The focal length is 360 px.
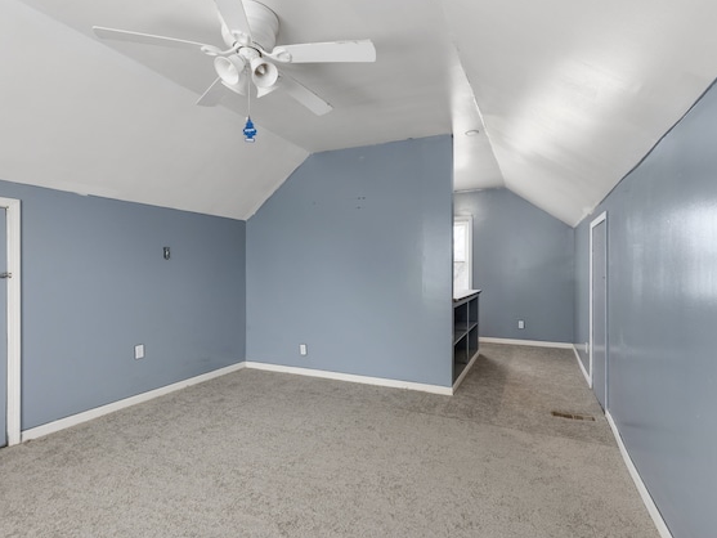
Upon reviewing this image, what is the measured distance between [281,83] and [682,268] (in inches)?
81.0

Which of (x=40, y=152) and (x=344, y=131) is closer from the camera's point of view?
(x=40, y=152)

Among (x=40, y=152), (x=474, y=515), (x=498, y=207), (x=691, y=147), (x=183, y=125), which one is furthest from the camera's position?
(x=498, y=207)

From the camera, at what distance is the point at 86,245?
301cm

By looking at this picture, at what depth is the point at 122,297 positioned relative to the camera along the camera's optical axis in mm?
3271

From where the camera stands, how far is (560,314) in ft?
17.8

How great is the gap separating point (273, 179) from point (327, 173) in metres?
0.65

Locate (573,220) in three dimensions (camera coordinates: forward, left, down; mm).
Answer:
(4777, -2889, -648)

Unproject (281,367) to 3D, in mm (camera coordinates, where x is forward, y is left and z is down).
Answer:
(4346, 923, 1182)

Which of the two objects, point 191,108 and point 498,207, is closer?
point 191,108

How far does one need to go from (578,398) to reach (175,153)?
4.27 m

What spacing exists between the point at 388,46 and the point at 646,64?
1363 mm

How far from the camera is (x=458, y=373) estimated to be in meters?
3.90

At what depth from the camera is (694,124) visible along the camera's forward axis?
4.20 feet

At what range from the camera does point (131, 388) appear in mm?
3326

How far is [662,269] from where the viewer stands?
1.61 metres

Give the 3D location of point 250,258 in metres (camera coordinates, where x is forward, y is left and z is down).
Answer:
(4.54, 1.35, -0.14)

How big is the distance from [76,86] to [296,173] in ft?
7.37

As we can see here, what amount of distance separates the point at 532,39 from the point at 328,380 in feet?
11.5

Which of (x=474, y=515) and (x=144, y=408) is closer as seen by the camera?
(x=474, y=515)

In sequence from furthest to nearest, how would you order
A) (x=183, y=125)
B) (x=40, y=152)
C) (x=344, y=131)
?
1. (x=344, y=131)
2. (x=183, y=125)
3. (x=40, y=152)

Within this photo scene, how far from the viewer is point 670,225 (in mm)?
1519

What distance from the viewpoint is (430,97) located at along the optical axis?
276 centimetres
